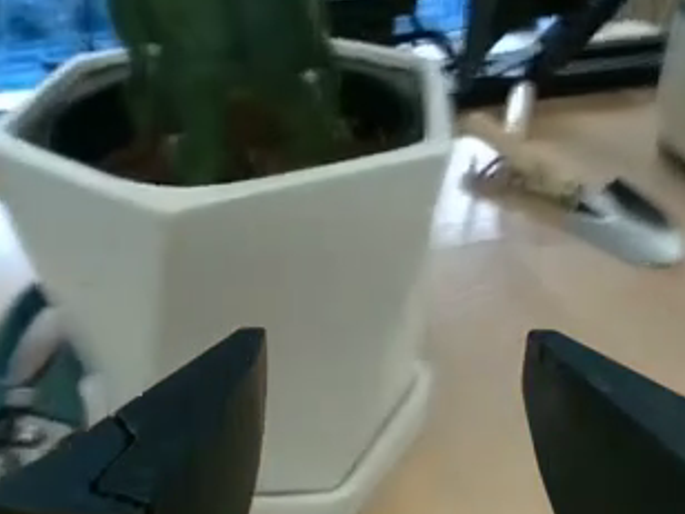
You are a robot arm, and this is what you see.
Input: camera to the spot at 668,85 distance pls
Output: 45.3cm
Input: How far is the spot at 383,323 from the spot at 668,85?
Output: 33.3cm
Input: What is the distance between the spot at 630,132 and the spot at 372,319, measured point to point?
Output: 39.0cm
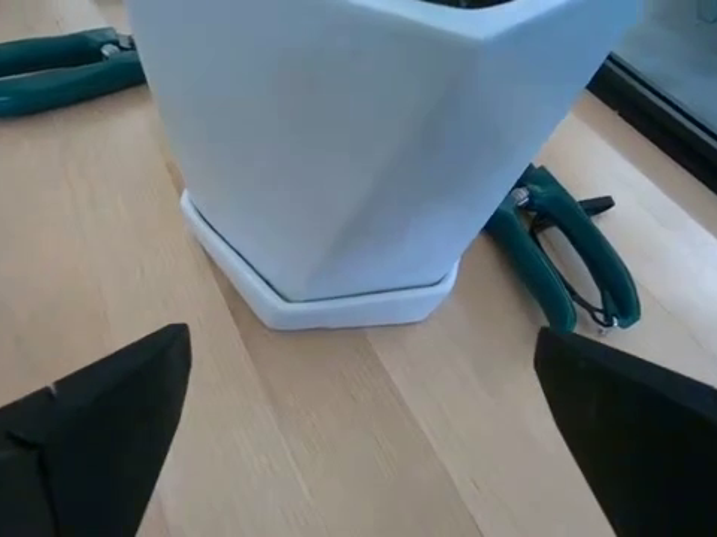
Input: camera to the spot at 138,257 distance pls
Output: 20.6cm
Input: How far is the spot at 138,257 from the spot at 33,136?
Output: 9.9cm
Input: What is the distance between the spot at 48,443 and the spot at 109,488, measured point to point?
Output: 1.9cm
